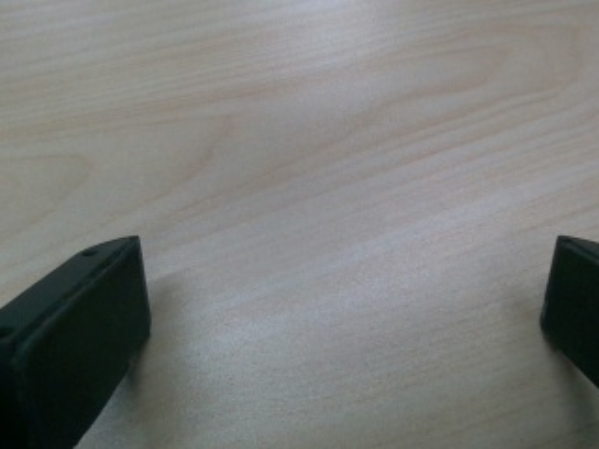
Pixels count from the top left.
Point (94, 141) sits 13.1 cm from the camera.
The estimated depth of point (109, 60) from the camera is 14.6 cm.
The photo places point (446, 260) at a depth of 11.7 cm.
The range from the camera to point (208, 27) is 15.4 cm.
From where the picture was taken, point (240, 397) is about 10.1 cm away.
The distance between the lens and point (553, 212) is 12.4 cm.
The z-distance from the camera to point (204, 221) is 12.1 cm.
